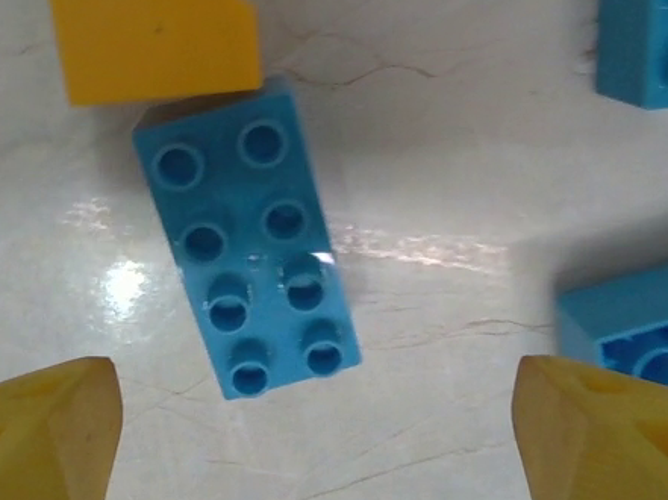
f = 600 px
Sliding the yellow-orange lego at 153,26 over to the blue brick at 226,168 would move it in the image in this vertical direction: down.
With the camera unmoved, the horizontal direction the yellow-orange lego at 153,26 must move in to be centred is right.
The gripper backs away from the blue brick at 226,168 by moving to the right.
